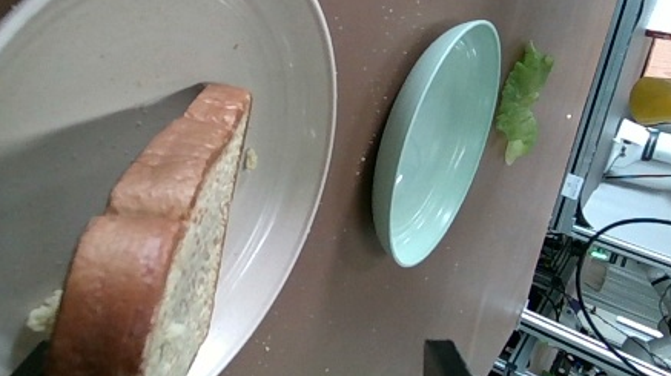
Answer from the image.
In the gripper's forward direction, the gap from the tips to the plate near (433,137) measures 13.4 in.
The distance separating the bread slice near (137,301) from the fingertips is 2.5 in.
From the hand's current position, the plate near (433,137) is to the right.
